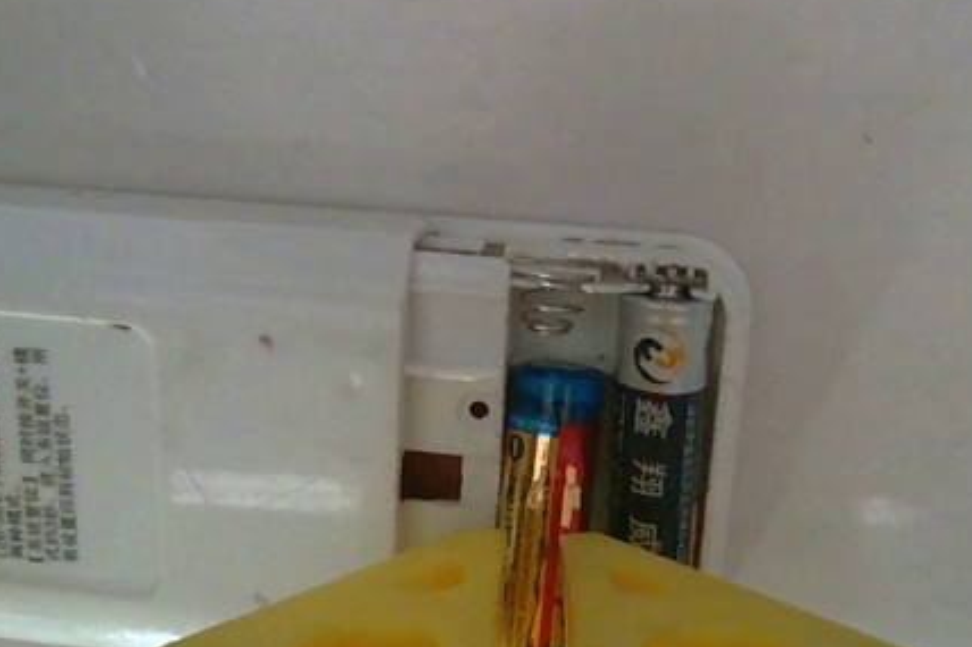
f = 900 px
Input: If the spring at (x=548, y=307) were nudged slightly to the left in the image, would the gap between it and the remote at (x=78, y=393) in the photo shrink?
Output: Yes.
Input: Which way, left or right, would the spring at (x=548, y=307) travel in the picture if someone kicked it straight at the remote at (x=78, y=393)?
Output: Left.
Input: If detections are sorted by top-left-origin y in ascending order, which comes first, the gold battery at (x=550, y=461) or the spring at (x=548, y=307)?
Output: The spring.
